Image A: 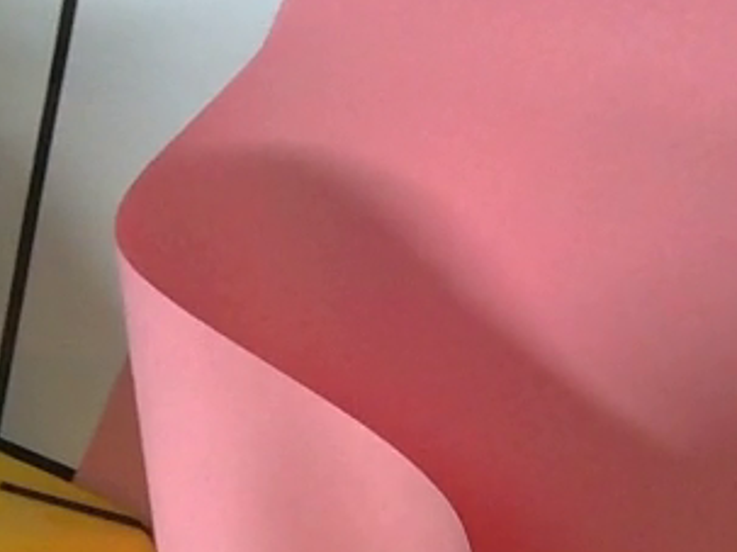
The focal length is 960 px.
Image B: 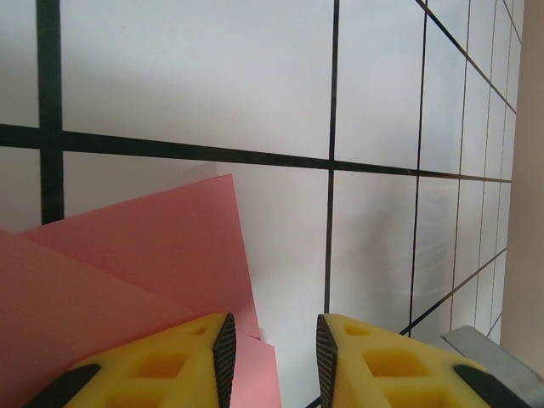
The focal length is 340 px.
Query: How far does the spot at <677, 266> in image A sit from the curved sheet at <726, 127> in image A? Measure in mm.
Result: 16 millimetres
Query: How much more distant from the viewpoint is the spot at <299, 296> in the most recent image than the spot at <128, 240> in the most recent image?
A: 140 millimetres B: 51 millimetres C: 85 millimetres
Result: B: 51 millimetres
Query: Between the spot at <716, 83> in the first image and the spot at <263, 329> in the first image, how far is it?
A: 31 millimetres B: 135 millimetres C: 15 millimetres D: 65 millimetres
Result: D: 65 millimetres
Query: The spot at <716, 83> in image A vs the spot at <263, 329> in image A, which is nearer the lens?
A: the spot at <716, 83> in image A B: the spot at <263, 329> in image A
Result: A: the spot at <716, 83> in image A
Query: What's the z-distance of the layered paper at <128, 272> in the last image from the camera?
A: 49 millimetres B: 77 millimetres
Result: B: 77 millimetres
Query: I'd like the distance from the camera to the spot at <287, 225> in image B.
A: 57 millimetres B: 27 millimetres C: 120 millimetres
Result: C: 120 millimetres
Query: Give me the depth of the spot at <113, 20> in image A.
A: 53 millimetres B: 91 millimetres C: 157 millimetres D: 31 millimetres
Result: C: 157 millimetres
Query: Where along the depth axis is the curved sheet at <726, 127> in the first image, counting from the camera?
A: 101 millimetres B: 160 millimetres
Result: A: 101 millimetres
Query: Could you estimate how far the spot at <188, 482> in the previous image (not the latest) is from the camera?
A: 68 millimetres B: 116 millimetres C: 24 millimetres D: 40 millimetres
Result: B: 116 millimetres
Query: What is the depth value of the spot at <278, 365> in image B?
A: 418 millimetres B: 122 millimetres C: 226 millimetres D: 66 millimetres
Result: B: 122 millimetres
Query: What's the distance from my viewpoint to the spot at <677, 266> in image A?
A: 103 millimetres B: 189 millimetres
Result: A: 103 millimetres
